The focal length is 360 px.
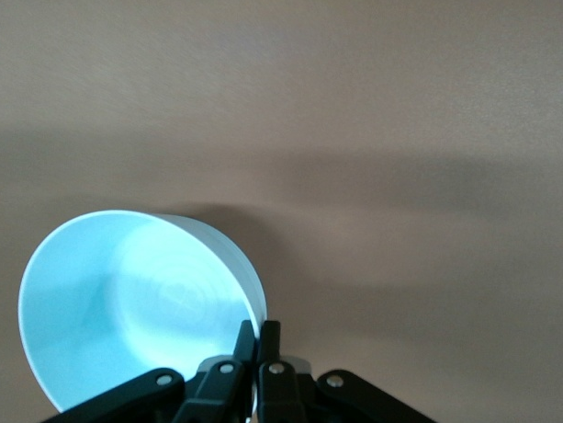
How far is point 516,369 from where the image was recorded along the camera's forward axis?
223 mm

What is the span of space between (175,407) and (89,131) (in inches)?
6.34

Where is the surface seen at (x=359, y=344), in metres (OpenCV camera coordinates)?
(0.049, 0.084, 0.224)

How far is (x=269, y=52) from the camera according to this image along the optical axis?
0.615 feet

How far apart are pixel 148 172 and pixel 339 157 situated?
4.30 inches

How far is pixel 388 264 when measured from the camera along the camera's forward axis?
211 millimetres

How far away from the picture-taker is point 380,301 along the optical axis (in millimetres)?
216

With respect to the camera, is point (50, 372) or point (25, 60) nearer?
point (50, 372)

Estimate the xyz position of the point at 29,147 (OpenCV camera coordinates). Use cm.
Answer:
(-14.5, -3.7, 20.5)

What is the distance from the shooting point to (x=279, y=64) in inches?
7.42

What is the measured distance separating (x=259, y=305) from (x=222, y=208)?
0.224 ft

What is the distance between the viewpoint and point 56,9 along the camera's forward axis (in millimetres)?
188

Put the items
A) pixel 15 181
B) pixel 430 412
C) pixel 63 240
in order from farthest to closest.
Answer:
pixel 430 412, pixel 15 181, pixel 63 240

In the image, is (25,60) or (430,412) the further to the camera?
(430,412)

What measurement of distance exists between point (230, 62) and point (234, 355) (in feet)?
0.477

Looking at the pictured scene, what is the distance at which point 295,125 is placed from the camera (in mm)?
195

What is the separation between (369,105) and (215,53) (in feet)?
0.285

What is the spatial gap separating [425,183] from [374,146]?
3.6cm

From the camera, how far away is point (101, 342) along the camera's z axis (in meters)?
0.189

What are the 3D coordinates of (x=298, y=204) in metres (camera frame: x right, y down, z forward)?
(0.009, -0.004, 0.204)

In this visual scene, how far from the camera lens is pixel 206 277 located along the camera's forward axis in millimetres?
194

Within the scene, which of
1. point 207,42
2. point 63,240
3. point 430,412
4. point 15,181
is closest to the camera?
point 63,240

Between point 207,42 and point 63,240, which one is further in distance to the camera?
point 207,42
